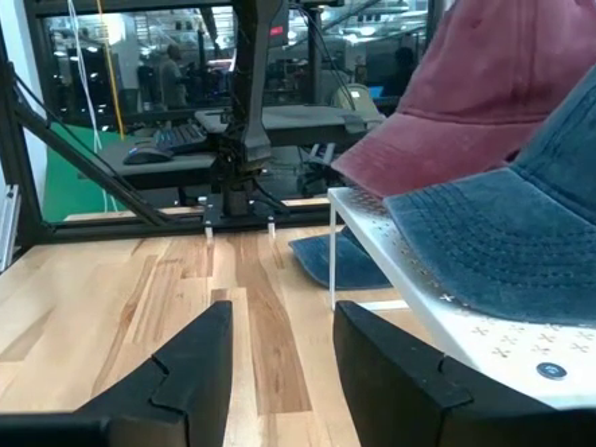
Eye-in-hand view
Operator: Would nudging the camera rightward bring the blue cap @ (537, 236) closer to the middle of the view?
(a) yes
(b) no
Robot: a
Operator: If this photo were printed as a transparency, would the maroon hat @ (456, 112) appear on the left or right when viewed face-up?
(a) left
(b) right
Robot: b
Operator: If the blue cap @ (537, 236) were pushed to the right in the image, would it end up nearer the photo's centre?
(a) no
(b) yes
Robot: a
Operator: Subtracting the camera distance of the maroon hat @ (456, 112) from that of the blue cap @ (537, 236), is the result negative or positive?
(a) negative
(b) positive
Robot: a
